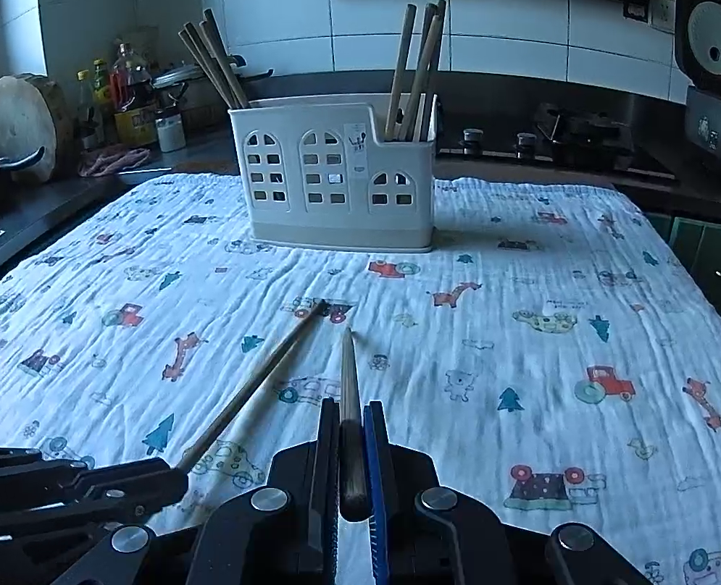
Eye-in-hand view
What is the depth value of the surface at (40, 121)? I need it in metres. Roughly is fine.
~0.75 metres
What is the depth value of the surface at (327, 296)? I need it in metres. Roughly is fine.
~0.36 metres
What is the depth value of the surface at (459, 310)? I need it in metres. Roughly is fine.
~0.33 metres
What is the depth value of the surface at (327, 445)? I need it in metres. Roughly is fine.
~0.10 metres
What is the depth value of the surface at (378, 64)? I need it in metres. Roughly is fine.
~1.13 metres
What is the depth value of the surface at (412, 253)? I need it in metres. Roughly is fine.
~0.42 metres
